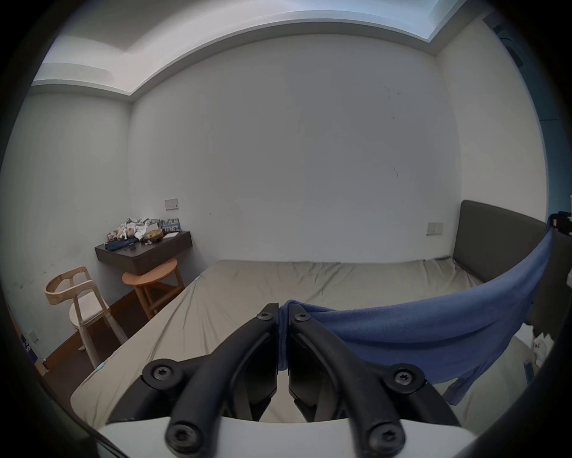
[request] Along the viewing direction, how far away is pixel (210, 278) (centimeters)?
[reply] Estimated at 102.8cm.
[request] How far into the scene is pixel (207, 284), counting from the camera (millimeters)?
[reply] It's 959mm away.
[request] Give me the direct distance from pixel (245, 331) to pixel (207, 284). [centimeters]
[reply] That's roughly 104.6cm.
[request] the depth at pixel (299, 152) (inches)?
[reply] Approximately 40.3in.
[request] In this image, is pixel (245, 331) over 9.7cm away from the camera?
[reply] no
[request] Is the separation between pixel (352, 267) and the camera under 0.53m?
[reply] no
